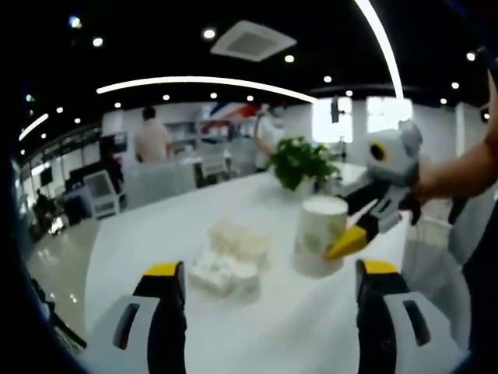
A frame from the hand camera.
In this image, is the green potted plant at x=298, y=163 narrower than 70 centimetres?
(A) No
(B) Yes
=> (B) Yes
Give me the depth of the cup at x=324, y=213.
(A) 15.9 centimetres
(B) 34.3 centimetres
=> (A) 15.9 centimetres
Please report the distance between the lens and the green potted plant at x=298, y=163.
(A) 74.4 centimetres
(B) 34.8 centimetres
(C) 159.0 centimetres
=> (A) 74.4 centimetres
